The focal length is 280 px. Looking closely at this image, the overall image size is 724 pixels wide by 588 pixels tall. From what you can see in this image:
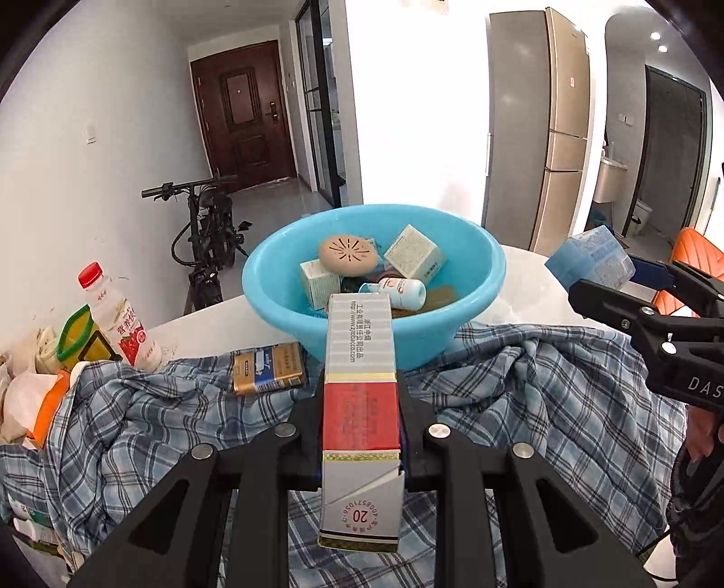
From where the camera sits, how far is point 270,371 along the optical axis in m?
0.31

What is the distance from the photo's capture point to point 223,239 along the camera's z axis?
161.6 centimetres

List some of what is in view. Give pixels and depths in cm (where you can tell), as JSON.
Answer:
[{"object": "orange chair", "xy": [692, 253]}, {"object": "plaid shirt", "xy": [136, 429]}, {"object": "blue basin", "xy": [479, 271]}, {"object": "red-capped drink bottle", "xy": [120, 321]}, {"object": "tan round disc", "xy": [347, 256], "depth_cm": 36.1}]

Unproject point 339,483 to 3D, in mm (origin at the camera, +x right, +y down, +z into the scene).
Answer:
(-6, 49, 66)

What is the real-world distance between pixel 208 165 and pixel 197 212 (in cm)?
285.2

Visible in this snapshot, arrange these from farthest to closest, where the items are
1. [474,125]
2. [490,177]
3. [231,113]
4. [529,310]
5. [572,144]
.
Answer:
1. [231,113]
2. [490,177]
3. [474,125]
4. [572,144]
5. [529,310]

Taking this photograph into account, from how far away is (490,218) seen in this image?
6.090ft

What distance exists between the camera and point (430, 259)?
0.36 meters

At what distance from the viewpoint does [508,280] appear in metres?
0.45

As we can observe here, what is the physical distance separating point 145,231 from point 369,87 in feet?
4.70

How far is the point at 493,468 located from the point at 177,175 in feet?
8.57

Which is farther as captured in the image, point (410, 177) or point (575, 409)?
point (410, 177)

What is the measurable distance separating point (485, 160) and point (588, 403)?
1.90 meters

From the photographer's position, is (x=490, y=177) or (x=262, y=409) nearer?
(x=262, y=409)

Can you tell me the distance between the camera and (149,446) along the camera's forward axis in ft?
0.64

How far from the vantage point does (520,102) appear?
1.12 metres

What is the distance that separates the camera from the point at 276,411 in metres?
0.29

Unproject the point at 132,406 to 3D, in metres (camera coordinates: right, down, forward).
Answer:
(-0.269, 0.119, 0.228)
